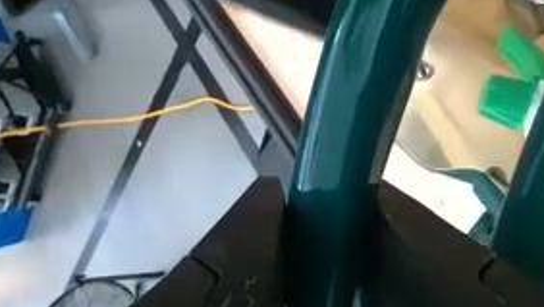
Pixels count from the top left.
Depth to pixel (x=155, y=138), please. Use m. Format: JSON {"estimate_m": 2.419}
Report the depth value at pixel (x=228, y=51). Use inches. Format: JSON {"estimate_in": 22.0}
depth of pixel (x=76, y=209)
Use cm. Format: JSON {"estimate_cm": 312.5}
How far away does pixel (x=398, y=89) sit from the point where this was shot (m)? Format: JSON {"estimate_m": 0.085}
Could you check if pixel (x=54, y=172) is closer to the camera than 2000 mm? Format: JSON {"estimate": false}
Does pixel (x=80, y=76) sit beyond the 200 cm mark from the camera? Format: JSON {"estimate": true}
